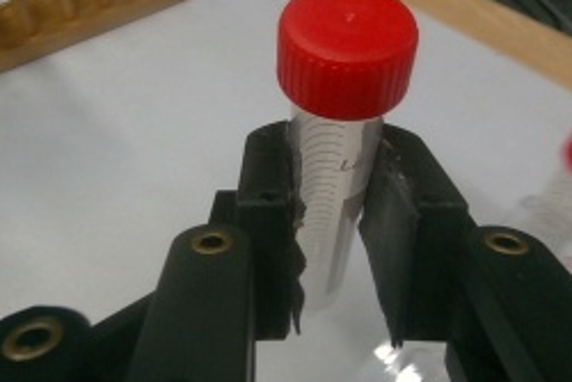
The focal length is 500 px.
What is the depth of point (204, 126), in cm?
32.8
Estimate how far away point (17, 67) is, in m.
0.366
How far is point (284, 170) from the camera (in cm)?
8.3
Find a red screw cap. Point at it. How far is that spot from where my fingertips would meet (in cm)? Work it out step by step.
Where the fingertips would meet: pixel (320, 168), depth ≈ 11.2 cm
Red screw cap: pixel (346, 26), depth ≈ 6.1 cm
Forward = object depth - fingertip depth = 6.1 - 11.2 = -5.1 cm
Right of the fingertips ≈ -0.1 cm
Down from the fingertips ≈ -2.0 cm
Total distance = sqrt(forward^2 + right^2 + down^2) = sqrt((-5.1)^2 + (-0.1)^2 + (-2.0)^2) = 5.5 cm
